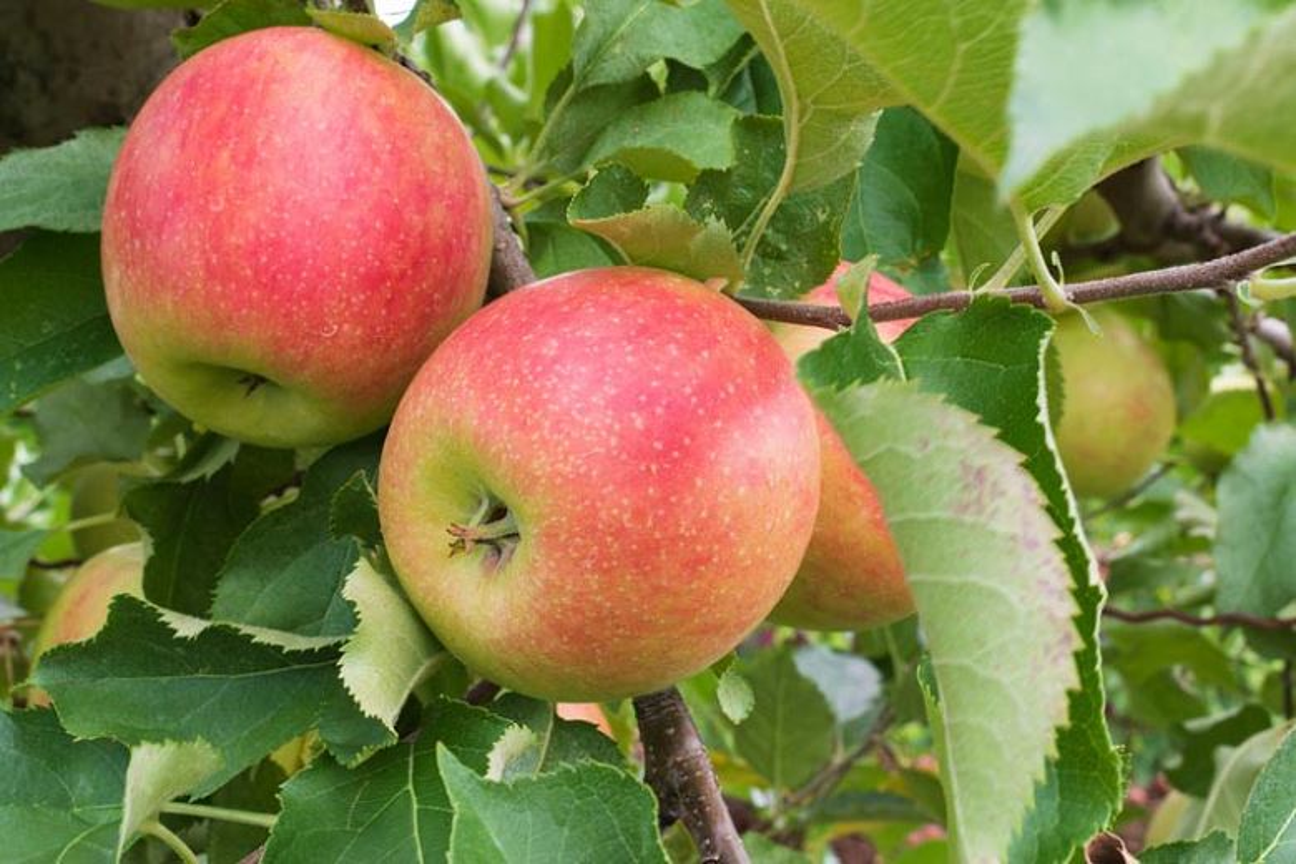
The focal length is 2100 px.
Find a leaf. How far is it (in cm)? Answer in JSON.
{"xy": [1024, 421], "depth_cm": 34.5}
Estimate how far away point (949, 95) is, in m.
0.351
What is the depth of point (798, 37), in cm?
37.9
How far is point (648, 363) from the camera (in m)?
0.372
